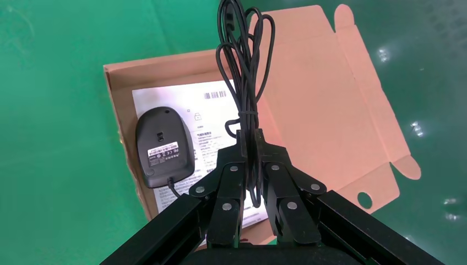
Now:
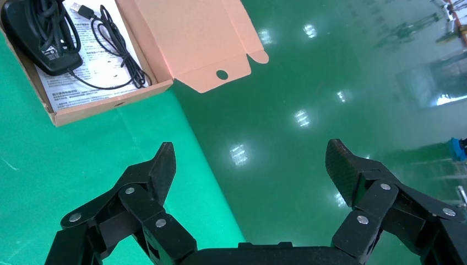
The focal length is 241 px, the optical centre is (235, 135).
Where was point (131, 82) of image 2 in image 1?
[252, 206]
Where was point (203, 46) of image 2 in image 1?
[342, 160]
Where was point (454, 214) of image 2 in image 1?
on the gripper
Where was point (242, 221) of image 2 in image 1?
out of view
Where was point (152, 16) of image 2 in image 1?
[286, 127]
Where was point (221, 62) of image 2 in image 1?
[361, 179]
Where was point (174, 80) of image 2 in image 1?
hidden
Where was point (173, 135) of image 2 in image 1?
out of view
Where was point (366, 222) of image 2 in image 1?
on the gripper
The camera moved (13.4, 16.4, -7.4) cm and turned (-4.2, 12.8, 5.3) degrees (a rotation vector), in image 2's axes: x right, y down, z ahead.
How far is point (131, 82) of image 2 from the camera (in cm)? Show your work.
Match in image 1: (252, 206)
Lens distortion: small
With the camera's turn undone = (252, 206) rotated by (4.2, -12.8, -5.3) degrees = (204, 188)
Disparity in y = 188 - 82 = 106 px
Pixels from centre = 188 - 135 = 53 px
Depth = (focal length * move down - pixels from centre * move ahead) / disparity = (241 * 16.4 - 53 * (-7.4)) / 106 = (3952.4 - (-392.2)) / 106 = 4344.6 / 106 = 41.0 cm
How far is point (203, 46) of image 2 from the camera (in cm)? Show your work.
Match in image 1: (342, 160)
Lens distortion: small
With the camera's turn undone = (342, 160) rotated by (4.2, -12.8, -5.3) degrees = (283, 134)
Disparity in y = 134 - 46 = 88 px
Pixels from centre = 134 - 135 = -1 px
Depth = (focal length * move down - pixels from centre * move ahead) / disparity = (241 * 16.4 - (-1) * (-7.4)) / 88 = (3952.4 - 7.4) / 88 = 3945 / 88 = 44.8 cm
